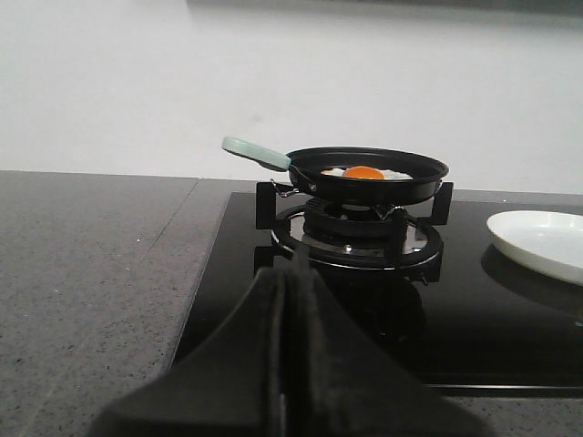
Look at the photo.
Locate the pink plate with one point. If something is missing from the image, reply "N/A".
N/A
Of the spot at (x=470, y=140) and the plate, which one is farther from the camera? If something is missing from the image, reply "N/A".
the spot at (x=470, y=140)
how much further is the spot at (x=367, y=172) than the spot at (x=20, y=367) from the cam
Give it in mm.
182 mm
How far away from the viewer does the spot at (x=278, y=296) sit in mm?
99 mm
